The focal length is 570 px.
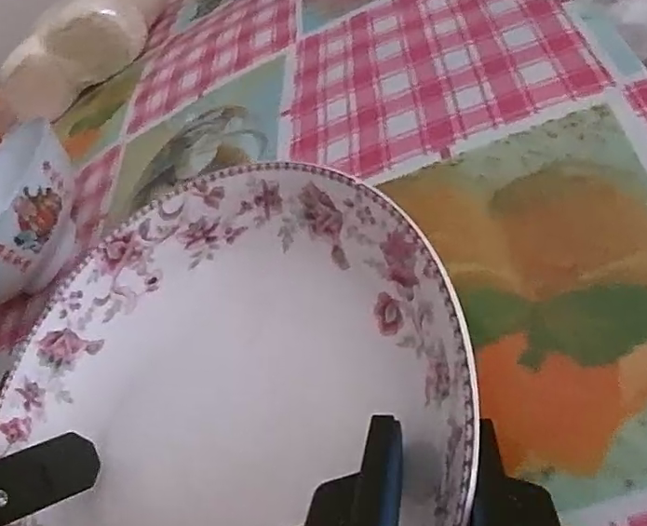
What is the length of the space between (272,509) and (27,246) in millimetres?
186

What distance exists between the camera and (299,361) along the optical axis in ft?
0.52

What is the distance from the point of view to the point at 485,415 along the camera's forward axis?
12.8cm

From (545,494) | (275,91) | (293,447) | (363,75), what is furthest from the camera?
(275,91)

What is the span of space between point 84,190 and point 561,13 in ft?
0.91

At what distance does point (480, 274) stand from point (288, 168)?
0.06 meters

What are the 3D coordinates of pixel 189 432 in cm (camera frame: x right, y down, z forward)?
(-4.2, 5.1, 16.8)

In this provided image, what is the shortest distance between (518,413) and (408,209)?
77mm

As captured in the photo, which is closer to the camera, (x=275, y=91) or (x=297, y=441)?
(x=297, y=441)

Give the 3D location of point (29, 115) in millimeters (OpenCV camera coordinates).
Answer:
(-263, -128, 444)

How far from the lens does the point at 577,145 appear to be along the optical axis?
157 mm

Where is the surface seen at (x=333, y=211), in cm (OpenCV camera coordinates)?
(0.3, -1.4, 16.0)

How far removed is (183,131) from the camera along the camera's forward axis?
294mm

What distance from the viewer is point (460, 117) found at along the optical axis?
0.19 m

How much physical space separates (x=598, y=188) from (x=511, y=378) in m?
0.06

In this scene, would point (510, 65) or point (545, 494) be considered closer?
point (545, 494)

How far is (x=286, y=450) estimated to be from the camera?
0.481ft

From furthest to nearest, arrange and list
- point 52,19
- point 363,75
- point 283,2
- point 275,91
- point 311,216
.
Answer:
point 52,19 → point 283,2 → point 275,91 → point 363,75 → point 311,216

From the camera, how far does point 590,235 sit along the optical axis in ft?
0.45

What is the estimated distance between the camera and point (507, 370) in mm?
131

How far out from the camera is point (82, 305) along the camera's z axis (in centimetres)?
20.3

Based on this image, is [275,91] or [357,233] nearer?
[357,233]

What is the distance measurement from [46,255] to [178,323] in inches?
4.72
